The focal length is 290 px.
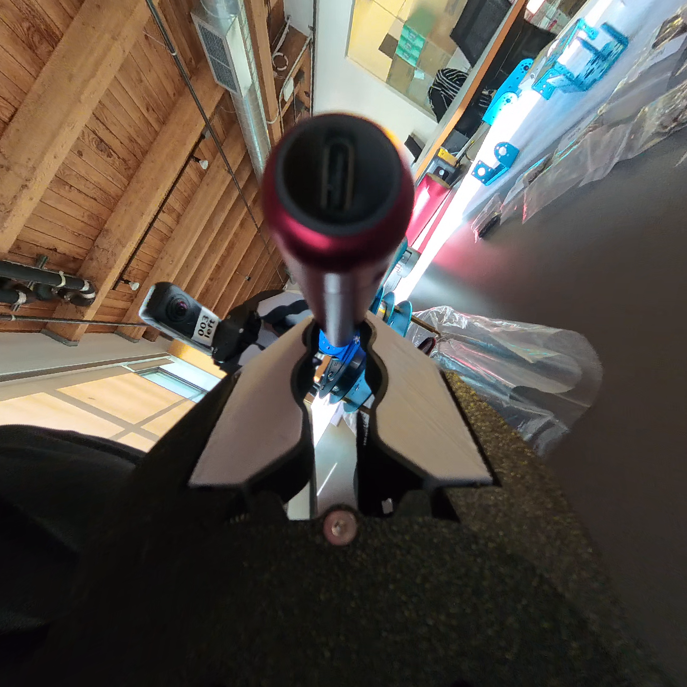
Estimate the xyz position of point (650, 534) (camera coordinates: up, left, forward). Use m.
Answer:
(-0.054, -0.087, 0.082)

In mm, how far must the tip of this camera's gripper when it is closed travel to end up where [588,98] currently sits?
290

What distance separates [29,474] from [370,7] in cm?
580.7

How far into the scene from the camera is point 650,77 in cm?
17.5

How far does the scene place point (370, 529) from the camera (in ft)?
0.17

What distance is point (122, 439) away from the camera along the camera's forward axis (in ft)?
7.79

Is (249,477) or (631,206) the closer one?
(249,477)

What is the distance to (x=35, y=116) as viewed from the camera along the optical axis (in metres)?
2.10

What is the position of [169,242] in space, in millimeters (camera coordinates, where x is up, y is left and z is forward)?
(1574, 2695, 4471)

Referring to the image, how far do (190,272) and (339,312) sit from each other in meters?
5.63

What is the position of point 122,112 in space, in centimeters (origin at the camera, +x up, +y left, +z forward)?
(225.9, 215.8, 281.9)

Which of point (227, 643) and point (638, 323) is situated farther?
point (638, 323)

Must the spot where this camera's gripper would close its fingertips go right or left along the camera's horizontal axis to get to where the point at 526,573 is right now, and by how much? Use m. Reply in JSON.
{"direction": "right", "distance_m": 0.030}

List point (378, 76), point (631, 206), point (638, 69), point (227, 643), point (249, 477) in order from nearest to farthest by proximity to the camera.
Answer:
point (227, 643) < point (249, 477) < point (631, 206) < point (638, 69) < point (378, 76)

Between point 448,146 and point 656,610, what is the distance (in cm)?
192.4

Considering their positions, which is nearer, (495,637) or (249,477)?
(495,637)

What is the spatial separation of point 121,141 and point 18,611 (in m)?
4.14

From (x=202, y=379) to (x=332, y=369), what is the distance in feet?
17.22

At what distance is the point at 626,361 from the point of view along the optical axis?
110 mm

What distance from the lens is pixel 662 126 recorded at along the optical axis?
0.496ft

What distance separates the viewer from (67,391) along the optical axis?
2.58 meters

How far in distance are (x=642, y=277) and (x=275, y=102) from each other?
17.829 ft

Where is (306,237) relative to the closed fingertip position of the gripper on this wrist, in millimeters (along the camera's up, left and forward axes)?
(2, 5, -106)

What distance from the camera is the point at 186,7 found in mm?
2875

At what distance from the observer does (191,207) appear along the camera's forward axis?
14.737 ft

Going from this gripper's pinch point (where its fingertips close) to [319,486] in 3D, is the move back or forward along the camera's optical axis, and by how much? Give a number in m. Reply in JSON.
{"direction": "forward", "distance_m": 0.243}

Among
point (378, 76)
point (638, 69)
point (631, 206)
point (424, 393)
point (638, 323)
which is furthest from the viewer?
point (378, 76)
